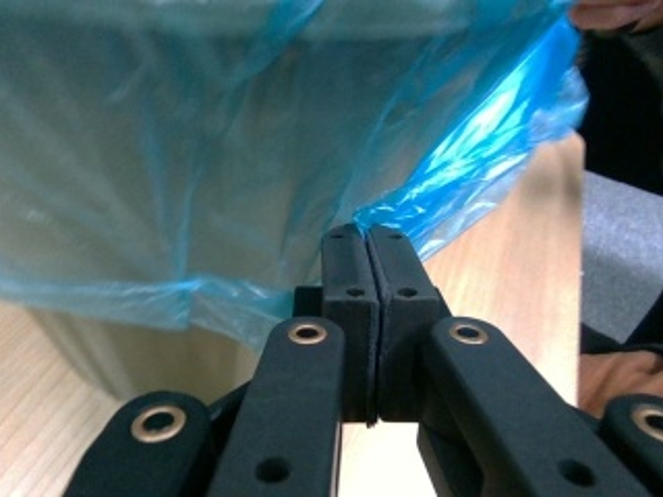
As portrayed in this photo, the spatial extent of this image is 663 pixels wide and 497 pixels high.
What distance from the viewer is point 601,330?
1116 millimetres

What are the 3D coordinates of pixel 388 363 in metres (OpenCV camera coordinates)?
(0.010, 0.021, 0.082)

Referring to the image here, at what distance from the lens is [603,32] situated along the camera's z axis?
0.275m

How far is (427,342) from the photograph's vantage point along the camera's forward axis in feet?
0.244

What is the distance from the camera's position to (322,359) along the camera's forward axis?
0.219ft

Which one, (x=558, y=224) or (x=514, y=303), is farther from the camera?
(x=558, y=224)

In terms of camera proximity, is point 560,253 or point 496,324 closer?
point 496,324

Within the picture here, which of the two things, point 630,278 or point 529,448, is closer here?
point 529,448

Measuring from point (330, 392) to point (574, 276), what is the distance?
1.039 feet

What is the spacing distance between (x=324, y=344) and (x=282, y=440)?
0.066 ft

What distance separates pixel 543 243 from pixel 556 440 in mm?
321

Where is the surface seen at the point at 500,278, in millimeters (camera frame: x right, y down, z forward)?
(115, 20, 309)

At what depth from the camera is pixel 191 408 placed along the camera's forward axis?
0.193 feet

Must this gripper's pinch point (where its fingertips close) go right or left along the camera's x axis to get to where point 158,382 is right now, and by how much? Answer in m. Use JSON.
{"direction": "left", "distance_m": 0.092}

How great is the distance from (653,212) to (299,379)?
1777mm

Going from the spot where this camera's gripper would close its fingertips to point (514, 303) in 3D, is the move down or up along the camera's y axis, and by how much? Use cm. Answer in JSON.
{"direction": "down", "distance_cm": 2.8}

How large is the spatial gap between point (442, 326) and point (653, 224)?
5.553 ft

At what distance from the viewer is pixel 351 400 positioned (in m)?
0.083

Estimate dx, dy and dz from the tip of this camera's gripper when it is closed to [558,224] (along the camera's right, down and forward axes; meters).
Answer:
(0.174, -0.027, 0.247)

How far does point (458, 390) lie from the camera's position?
62 mm

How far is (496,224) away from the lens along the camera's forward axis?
0.347 m

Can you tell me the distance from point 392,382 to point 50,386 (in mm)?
192

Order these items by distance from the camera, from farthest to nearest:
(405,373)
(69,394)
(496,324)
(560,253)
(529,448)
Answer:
(560,253), (496,324), (69,394), (405,373), (529,448)

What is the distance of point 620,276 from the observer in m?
1.254

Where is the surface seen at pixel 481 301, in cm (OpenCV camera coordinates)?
(9.6, 3.4, 29.1)

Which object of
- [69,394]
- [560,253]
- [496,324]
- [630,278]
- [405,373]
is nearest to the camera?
[405,373]

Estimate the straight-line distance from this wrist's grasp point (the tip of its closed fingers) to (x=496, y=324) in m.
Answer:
0.196
